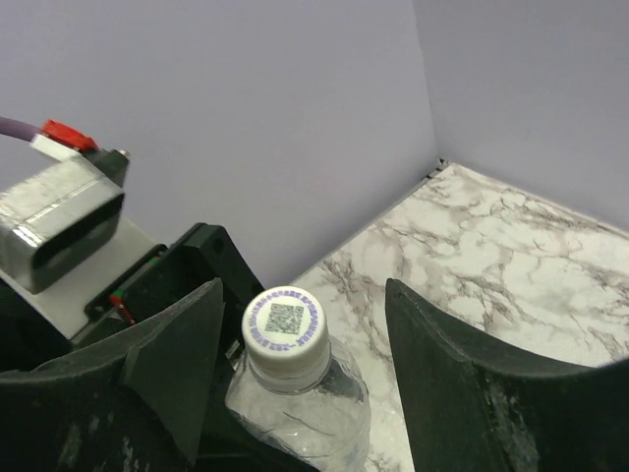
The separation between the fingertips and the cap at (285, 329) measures 0.02 meters.
